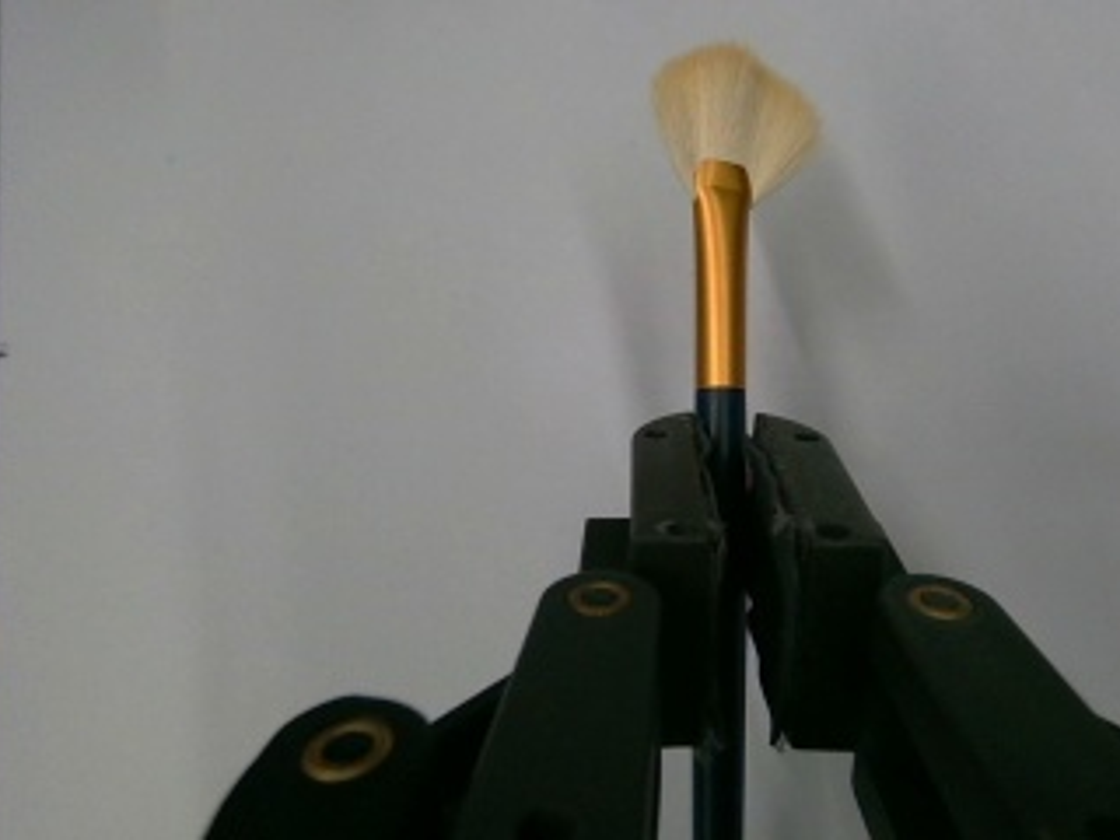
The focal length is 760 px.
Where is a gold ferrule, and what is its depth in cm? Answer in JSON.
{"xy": [722, 183], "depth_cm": 9.1}
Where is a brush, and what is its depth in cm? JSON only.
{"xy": [736, 120], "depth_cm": 9.3}
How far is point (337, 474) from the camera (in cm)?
14.7
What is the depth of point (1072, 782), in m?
0.05
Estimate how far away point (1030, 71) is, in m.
0.16
